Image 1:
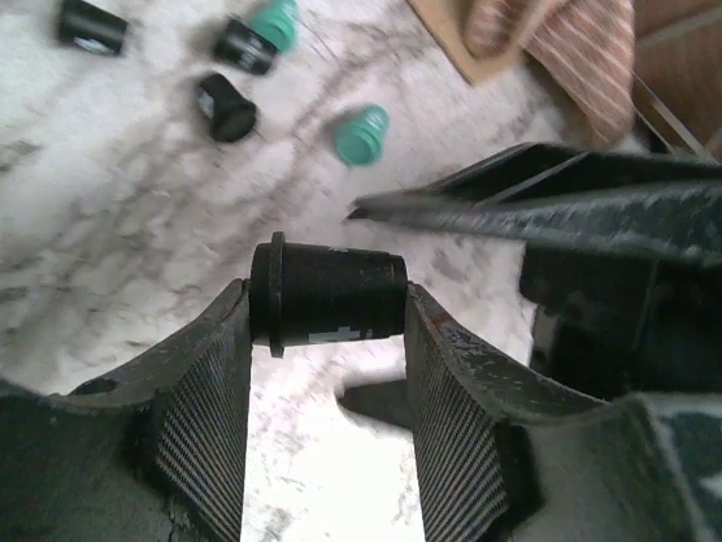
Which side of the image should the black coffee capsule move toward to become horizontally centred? right
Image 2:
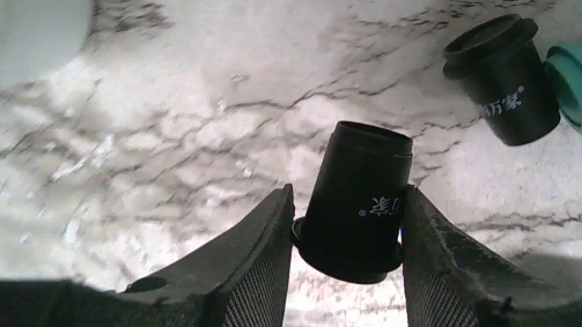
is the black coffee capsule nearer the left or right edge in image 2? right
